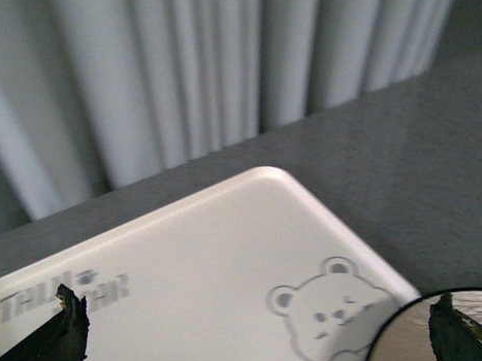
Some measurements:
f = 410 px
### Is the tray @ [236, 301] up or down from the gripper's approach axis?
down

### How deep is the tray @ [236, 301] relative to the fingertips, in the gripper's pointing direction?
0.245 meters

